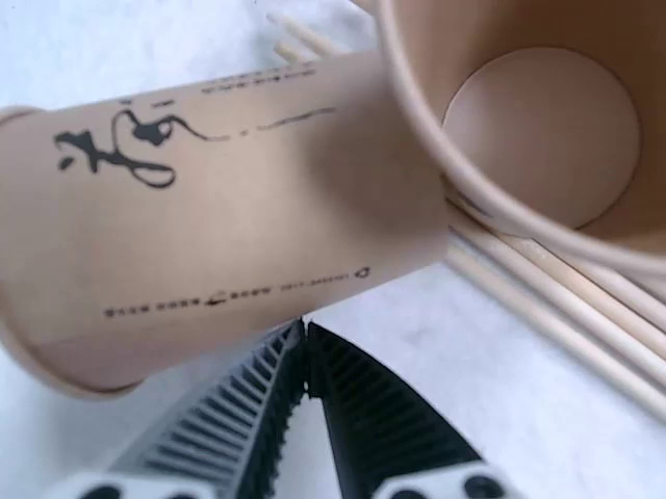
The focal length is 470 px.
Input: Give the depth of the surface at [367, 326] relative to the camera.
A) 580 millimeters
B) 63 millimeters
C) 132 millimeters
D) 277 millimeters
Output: C
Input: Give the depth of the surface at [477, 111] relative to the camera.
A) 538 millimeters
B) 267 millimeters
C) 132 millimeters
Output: C
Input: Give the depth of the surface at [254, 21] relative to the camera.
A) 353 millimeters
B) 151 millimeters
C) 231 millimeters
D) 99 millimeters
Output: B
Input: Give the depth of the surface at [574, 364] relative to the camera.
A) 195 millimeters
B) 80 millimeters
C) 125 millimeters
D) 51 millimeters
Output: C
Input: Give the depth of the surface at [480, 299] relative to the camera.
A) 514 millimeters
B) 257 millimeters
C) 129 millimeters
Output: C
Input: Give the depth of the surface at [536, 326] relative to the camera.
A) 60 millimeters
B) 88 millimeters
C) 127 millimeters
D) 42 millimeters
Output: C
